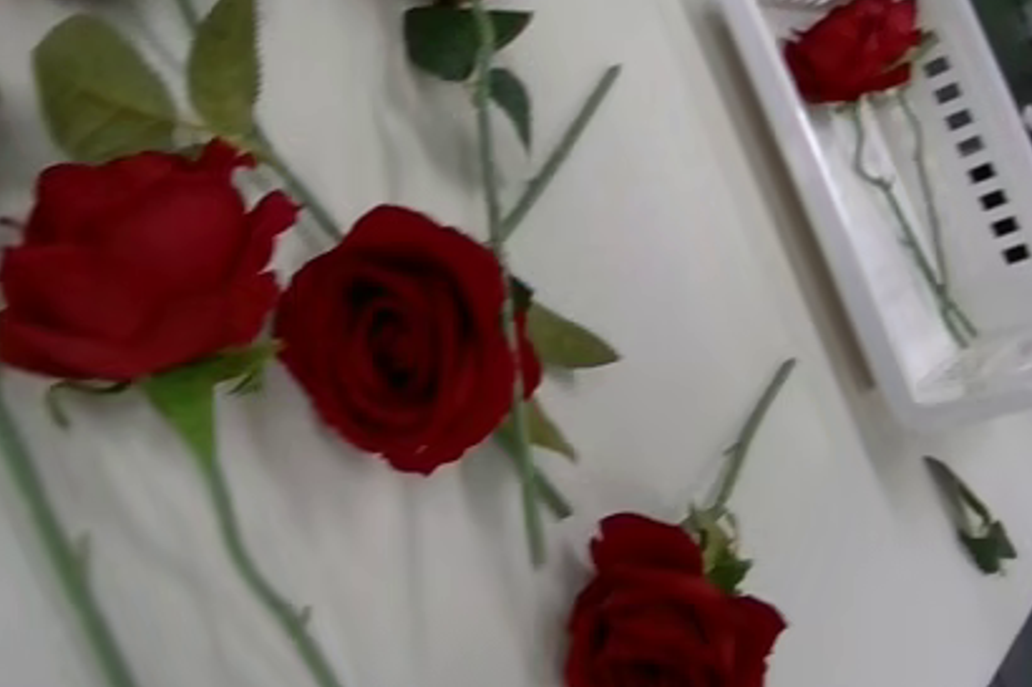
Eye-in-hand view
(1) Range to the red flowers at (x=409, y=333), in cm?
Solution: 33.7 cm
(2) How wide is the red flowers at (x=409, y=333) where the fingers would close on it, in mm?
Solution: 82 mm
